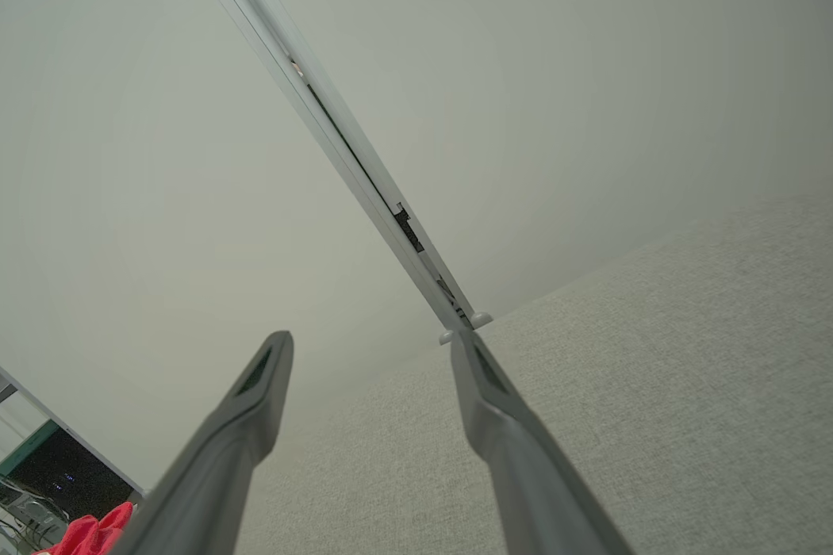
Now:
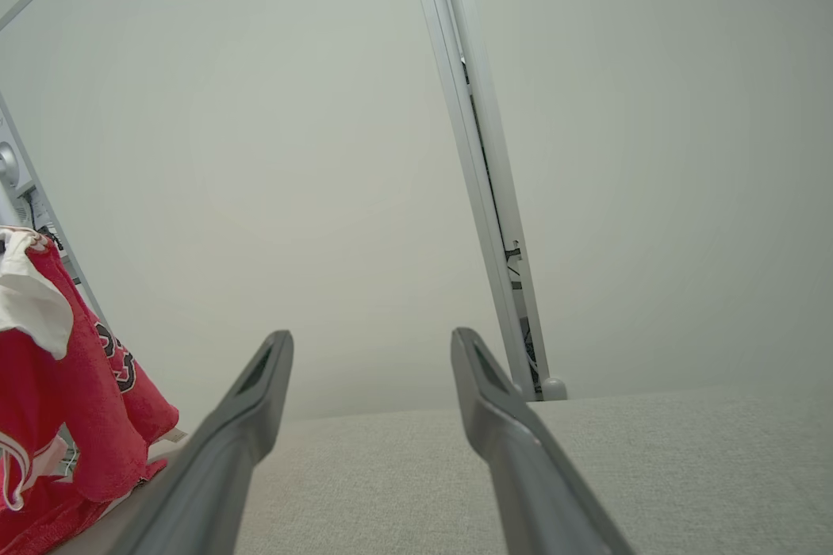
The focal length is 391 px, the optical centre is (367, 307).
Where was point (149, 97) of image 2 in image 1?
[8, 184]
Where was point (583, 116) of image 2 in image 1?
[412, 74]
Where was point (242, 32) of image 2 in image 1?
[73, 93]
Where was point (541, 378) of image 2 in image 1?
[468, 316]
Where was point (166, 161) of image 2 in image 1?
[49, 241]
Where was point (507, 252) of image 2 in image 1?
[396, 216]
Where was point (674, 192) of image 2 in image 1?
[513, 116]
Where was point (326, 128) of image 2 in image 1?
[189, 158]
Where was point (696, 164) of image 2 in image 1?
[521, 85]
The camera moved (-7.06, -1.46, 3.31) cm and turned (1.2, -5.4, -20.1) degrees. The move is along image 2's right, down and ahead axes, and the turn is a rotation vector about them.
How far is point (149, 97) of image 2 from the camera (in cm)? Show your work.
In image 1: (8, 184)
Lens distortion: too large to triangulate
Estimated depth: about 77.9 cm
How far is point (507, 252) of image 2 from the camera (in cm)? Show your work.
In image 1: (396, 216)
Lens distortion: small
With the camera's turn undone = (396, 216) rotated by (-1.2, 5.4, 20.1) degrees = (461, 245)
Disparity in x = 461 - 507 = -46 px
Pixels from centre = 461 - 367 = 94 px
Depth = (focal length * move right - pixels from centre * move ahead) / disparity = (391 * (-7.06) - 94 * 3.31) / (-46) = (-2760.46 - 311.14) / (-46) = -3071.6 / (-46) = 66.8 cm
